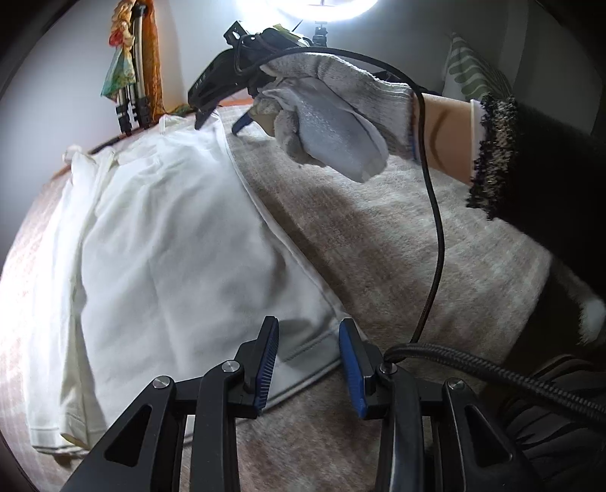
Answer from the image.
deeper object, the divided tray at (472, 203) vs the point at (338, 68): no divided tray in view
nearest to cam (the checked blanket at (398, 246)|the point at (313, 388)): the point at (313, 388)
